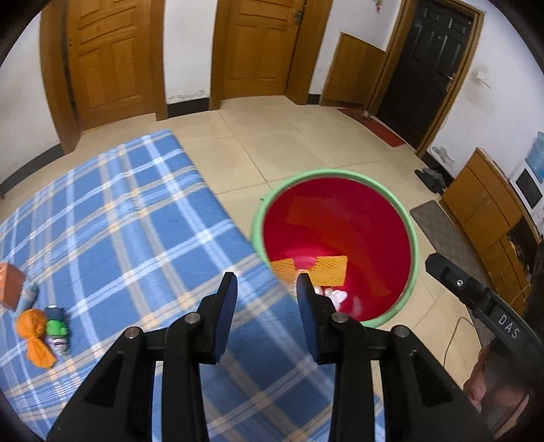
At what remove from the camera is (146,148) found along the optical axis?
0.27 metres

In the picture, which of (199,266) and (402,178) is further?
(402,178)

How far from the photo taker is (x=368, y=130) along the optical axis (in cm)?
180.9

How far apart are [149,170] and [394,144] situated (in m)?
2.23

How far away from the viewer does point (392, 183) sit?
1300 millimetres

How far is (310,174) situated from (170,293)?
0.26 m

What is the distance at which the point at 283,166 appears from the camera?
3.875 feet

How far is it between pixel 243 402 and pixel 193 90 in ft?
5.84

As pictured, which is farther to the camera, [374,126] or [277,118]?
[374,126]

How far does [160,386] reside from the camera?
0.11 metres

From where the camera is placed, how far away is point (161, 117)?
134.5 centimetres

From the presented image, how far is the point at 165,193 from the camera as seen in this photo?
0.23 meters

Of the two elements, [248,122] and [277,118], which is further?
[277,118]

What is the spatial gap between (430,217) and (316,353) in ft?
5.12

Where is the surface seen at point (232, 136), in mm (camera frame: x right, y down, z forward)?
(-250, -594, 1303)

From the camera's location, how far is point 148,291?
156 millimetres

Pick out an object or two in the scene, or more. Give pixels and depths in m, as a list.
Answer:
- blue plaid tablecloth (119,218): 0.194 m

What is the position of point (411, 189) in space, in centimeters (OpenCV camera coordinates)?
(107.9, -26.9, 131.2)
